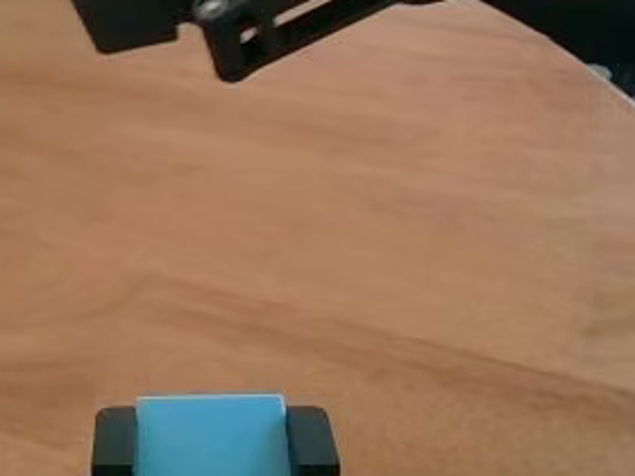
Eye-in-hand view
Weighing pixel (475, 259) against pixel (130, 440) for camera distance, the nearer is pixel (130, 440).
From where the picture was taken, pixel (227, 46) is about 0.159 m away.
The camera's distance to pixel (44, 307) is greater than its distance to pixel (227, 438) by 0.153 m.
